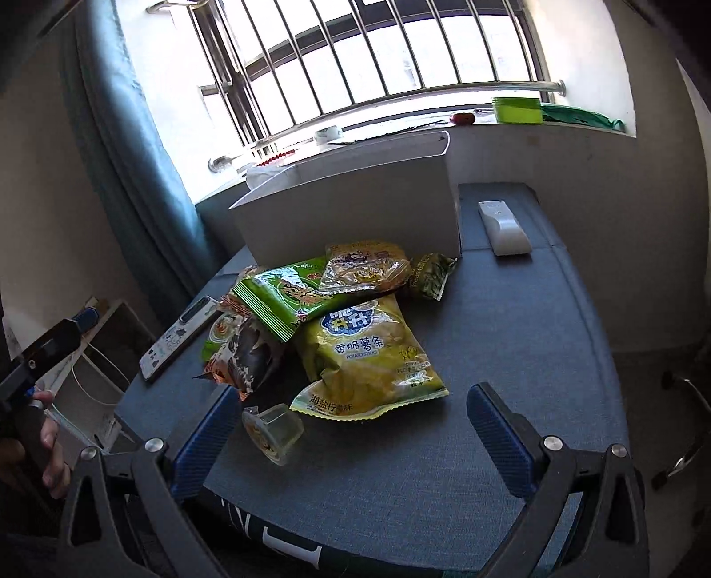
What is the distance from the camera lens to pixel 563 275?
0.714 ft

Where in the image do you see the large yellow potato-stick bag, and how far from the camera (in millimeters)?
(369, 356), 180 millimeters

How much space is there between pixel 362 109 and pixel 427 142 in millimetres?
590

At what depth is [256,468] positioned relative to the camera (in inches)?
6.92

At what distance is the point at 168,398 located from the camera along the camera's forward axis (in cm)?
26.3

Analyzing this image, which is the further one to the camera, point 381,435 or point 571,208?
point 571,208

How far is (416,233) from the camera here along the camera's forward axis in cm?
28.5

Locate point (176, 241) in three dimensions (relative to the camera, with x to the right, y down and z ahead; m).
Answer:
(-0.496, -0.189, 0.650)

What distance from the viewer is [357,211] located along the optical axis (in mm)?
287

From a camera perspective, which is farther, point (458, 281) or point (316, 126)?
point (316, 126)

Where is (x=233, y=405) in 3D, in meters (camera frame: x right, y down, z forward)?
(-0.048, 0.040, 0.100)

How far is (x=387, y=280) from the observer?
0.221m

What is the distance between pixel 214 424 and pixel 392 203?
255mm

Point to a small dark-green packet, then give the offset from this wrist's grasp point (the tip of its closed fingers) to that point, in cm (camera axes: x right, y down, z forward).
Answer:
(431, 276), offset (7.0, -6.4, 10.6)

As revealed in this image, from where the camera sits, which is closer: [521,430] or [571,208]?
[521,430]

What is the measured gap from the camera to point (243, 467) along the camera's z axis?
7.05 inches

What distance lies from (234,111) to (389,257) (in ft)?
3.701

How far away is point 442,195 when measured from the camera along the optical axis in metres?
0.246

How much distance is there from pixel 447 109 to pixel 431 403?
1.037m
